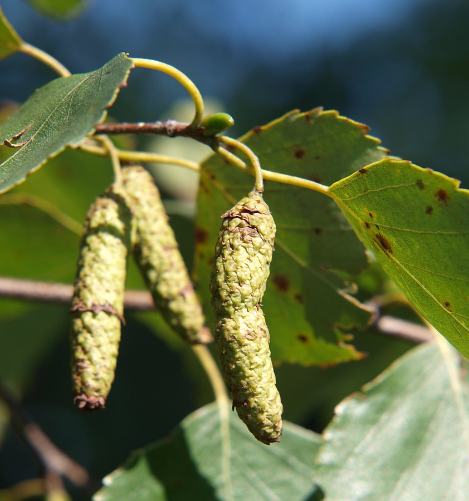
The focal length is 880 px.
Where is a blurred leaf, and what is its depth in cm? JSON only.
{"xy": [299, 231], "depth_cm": 12.3}
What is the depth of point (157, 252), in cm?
11.8
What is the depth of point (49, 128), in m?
0.102
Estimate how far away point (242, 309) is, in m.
0.098
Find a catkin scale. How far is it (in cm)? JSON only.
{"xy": [245, 315], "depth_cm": 9.7}
